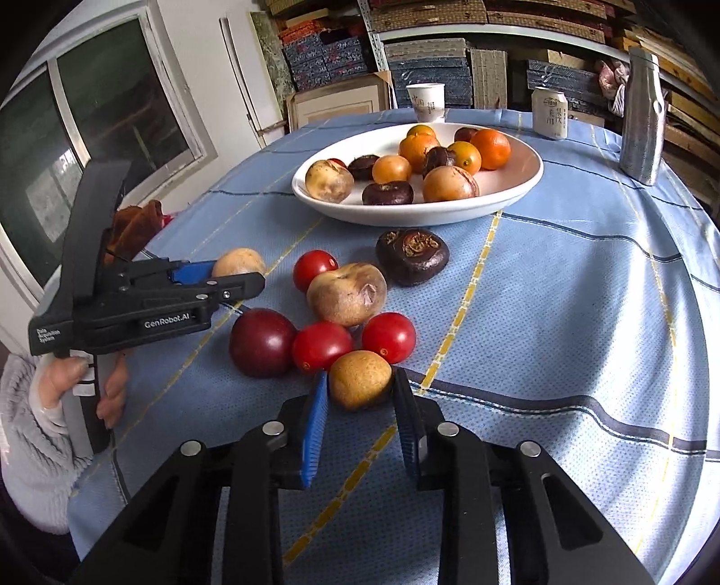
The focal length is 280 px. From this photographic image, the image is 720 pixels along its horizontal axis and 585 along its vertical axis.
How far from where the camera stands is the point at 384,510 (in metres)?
0.092

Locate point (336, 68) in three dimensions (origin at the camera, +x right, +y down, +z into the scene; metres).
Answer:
(-0.139, -1.320, 1.109)

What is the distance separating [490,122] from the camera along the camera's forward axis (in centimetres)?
40.0

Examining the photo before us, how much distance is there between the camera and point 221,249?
28.0 cm

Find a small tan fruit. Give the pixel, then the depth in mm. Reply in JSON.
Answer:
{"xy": [360, 380], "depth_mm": 114}

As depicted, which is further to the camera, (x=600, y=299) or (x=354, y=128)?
(x=354, y=128)

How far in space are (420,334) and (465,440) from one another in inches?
3.43

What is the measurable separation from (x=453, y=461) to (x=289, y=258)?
20.5 cm

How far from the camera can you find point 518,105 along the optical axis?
0.905 meters

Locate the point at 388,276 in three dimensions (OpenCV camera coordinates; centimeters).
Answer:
(1.8, -2.1, 18.7)

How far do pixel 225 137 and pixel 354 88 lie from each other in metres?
0.709

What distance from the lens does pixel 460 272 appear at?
0.175 meters

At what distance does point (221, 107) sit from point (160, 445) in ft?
5.107

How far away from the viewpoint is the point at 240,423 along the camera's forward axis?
0.439 ft

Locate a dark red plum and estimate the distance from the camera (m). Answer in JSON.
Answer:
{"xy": [262, 343], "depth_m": 0.133}

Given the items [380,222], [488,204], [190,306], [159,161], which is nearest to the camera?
[190,306]

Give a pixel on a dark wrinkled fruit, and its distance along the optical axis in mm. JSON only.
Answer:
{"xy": [412, 255], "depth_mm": 166}

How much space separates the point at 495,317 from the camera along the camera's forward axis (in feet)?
0.480

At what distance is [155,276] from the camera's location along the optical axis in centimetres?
17.8

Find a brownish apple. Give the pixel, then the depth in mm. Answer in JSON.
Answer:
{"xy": [347, 294], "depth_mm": 144}
